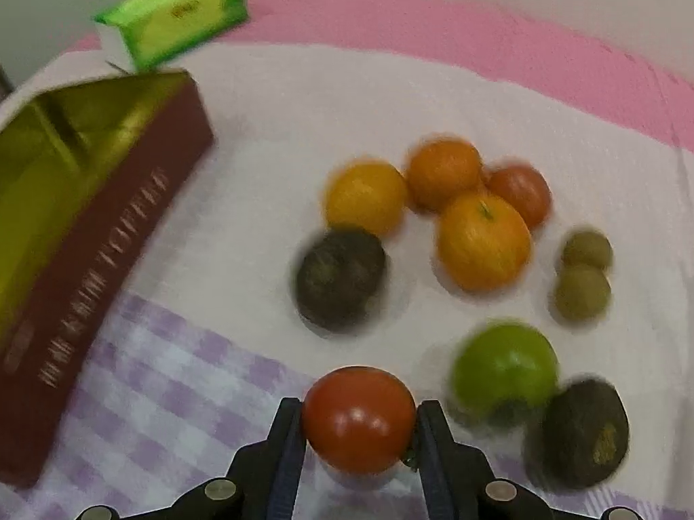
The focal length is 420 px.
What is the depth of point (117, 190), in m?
0.165
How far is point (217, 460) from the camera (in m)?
0.143
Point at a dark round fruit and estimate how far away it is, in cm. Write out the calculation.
Pixel: (339, 279)
Edge pixels: (316, 324), (363, 230)
Span in pixels = √((363 - 316)² + (324 - 230)²) = 105 px
True span ≈ 4.0 cm
Depth = focal length × true span / span in pixels = 420 × 4.0 / 105 = 16.0 cm
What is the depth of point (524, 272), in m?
0.179
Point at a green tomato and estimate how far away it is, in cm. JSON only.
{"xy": [509, 365], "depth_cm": 12.4}
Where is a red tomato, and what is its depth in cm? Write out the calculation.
Pixel: (357, 411)
Edge pixels: (302, 408), (412, 430)
Span in pixels = √((412 - 302)² + (430 - 408)²) = 112 px
True span ≈ 3.0 cm
Depth = focal length × true span / span in pixels = 420 × 3.0 / 112 = 11.2 cm
